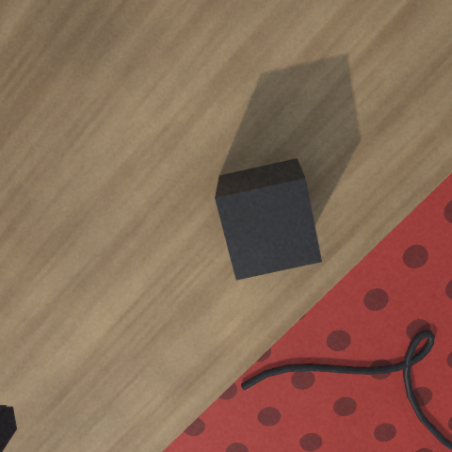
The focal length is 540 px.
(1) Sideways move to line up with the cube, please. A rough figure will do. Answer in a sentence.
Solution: For the fingers to line up with the cube, the hand should shift 3 millimetres left.
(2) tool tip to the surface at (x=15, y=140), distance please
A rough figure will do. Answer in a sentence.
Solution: The straight-line distance between the gripper tips and the surface at (x=15, y=140) is 199 millimetres.
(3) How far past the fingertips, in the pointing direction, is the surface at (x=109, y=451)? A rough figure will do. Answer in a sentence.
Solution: Measured along the approach axis, the fingertips are short of the surface at (x=109, y=451) by 156 millimetres.
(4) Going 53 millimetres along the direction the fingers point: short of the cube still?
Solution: yep
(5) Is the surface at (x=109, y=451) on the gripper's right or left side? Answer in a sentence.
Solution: Horizontally, the surface at (x=109, y=451) is offset from the gripper to the left.
